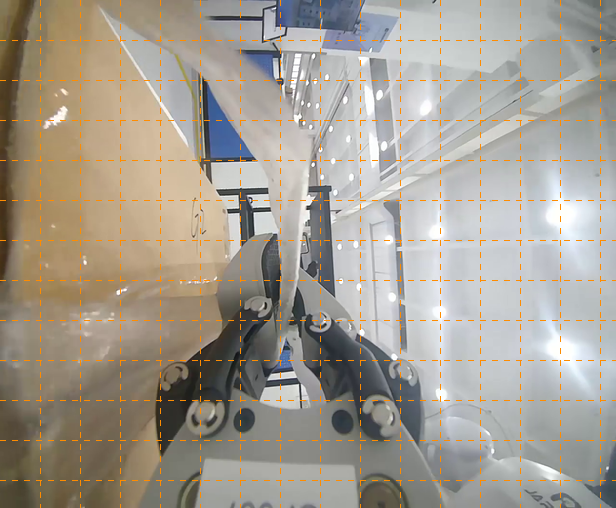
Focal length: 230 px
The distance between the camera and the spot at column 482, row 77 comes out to 3.66 meters.
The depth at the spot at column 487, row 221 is 3.92 meters.
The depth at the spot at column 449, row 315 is 4.66 meters.
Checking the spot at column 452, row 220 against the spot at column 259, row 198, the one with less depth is the spot at column 259, row 198.
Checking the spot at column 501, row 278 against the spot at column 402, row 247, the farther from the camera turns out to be the spot at column 402, row 247.
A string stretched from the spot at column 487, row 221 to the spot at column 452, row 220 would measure 0.62 meters.
